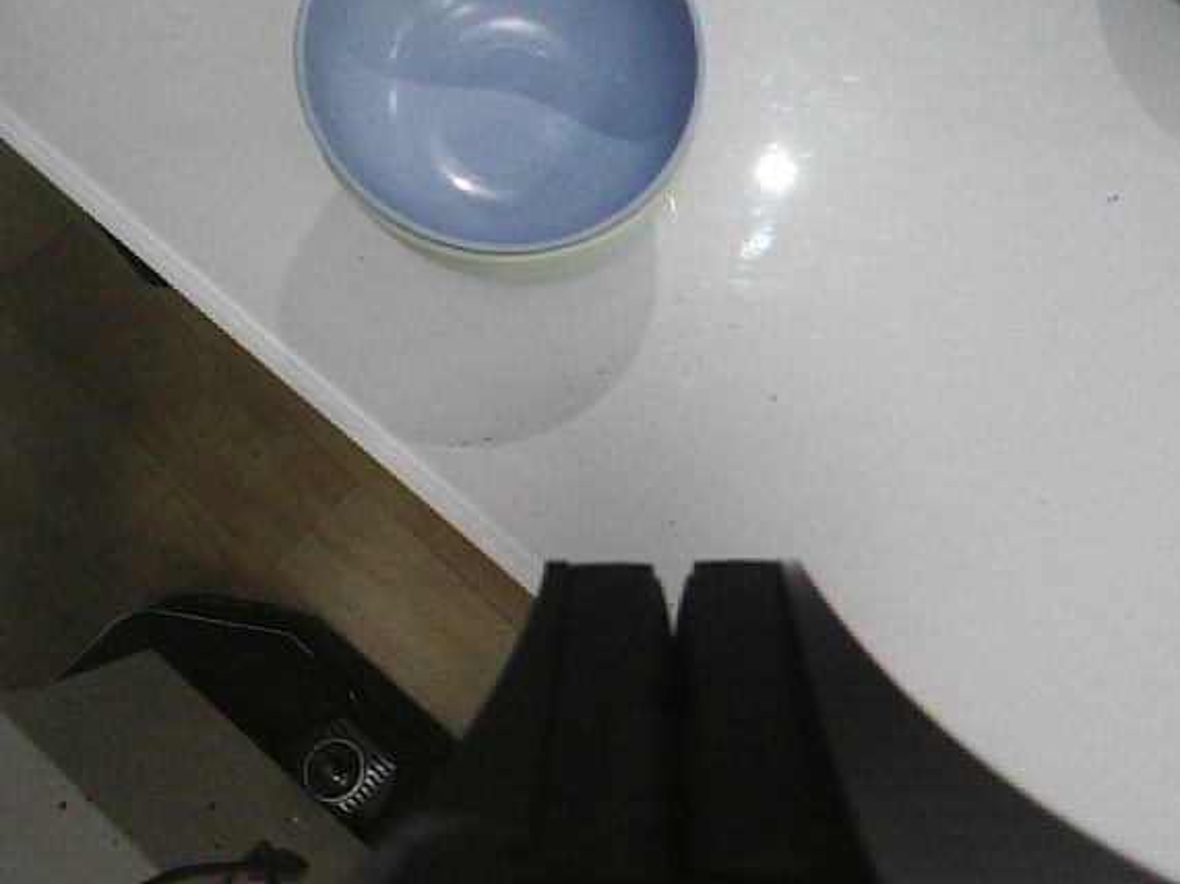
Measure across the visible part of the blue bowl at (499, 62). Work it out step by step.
Physical size ≈ 13.2 cm
Edges: (298, 74), (699, 74)
Size in the image = 699 - 298 = 401 px
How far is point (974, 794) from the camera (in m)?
0.076
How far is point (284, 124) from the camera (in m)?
0.410
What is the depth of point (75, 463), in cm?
112.2
